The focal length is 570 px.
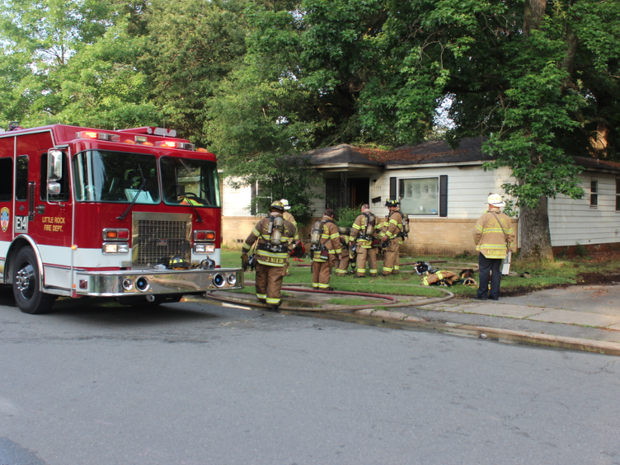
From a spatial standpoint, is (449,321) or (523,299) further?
(523,299)

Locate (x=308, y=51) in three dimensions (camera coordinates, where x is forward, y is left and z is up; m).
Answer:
(13.45, 0.03, 4.28)

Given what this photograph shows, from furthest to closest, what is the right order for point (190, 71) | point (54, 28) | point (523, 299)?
point (190, 71), point (54, 28), point (523, 299)

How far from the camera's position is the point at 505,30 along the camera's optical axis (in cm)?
1413

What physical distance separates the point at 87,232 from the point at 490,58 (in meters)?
10.7

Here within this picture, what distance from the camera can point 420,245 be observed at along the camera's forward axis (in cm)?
1875

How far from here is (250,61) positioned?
1661cm

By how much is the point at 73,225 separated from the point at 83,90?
549 inches

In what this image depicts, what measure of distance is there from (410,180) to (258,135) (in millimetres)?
5342

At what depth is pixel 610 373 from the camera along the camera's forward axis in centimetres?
577

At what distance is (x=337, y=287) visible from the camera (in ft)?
37.2

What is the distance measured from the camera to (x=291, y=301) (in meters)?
9.95

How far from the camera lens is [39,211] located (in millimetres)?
8370

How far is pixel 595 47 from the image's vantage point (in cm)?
1256

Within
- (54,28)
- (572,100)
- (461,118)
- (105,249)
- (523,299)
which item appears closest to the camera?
(105,249)

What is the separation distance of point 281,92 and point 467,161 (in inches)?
274

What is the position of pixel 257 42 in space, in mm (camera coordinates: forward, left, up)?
(14225, 1312, 4761)

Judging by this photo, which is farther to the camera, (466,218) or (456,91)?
(466,218)

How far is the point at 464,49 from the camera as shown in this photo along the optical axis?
12.1 meters

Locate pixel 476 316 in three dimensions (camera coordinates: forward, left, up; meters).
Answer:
(8.39, -2.46, -1.23)

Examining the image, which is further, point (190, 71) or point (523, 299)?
point (190, 71)

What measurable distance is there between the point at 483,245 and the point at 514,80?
4.92 metres

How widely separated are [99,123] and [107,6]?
21.5ft
